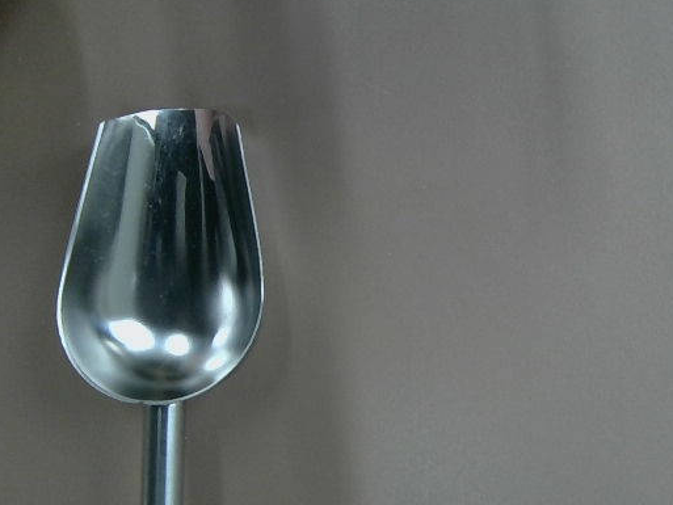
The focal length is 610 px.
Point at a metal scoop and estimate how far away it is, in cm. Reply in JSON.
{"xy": [160, 276], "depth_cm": 29.5}
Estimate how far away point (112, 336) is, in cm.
28.8
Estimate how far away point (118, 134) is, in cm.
29.9
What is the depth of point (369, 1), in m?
0.312
